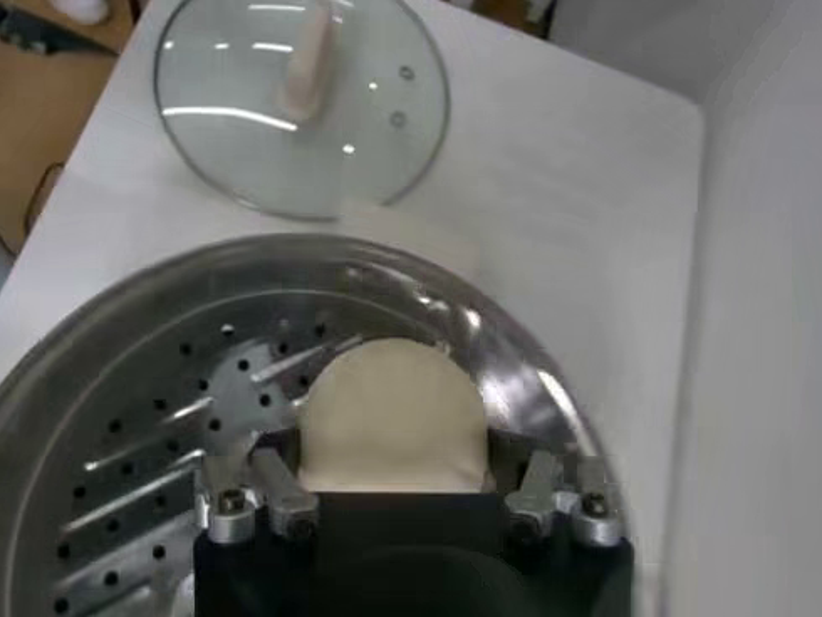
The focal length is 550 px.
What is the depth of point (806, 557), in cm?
36.6
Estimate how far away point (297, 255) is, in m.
0.275
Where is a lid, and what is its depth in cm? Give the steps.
Location: (301, 84)
Edge pixels: (160, 108), (447, 108)
Size in the image = 447 - 160 = 287 px
Physical size ≈ 27.3 cm
Depth = focal length · physical size / size in the image = 550 · 27.3 / 287 = 52.3 cm
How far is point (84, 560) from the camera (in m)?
0.273
